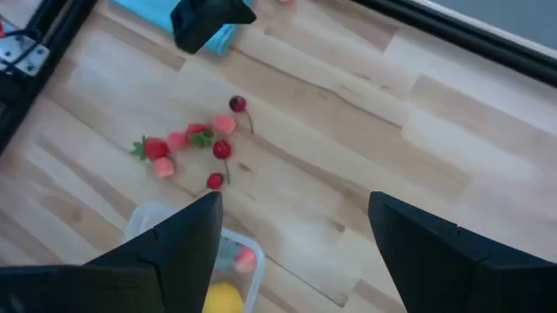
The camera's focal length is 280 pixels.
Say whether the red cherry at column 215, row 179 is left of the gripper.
yes
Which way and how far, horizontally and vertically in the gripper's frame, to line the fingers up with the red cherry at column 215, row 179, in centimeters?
The alignment correction needed for the red cherry at column 215, row 179 in the tool frame is 9.2 cm left and 10.3 cm down.
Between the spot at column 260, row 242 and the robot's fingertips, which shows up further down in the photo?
In the photo, the spot at column 260, row 242 appears further down.
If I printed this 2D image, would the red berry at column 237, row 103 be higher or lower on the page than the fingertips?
In the 2D image, the red berry at column 237, row 103 appears higher than the fingertips.
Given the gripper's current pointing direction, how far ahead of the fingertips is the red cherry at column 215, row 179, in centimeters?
The along-axis distance from the fingertips to the red cherry at column 215, row 179 works out to 24.3 cm.
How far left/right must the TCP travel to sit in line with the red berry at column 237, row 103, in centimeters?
The left/right displacement of the red berry at column 237, row 103 relative to the tool tip is 6.5 cm left.
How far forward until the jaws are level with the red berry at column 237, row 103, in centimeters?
The approach-axis offset between the TCP and the red berry at column 237, row 103 is 29.0 cm.
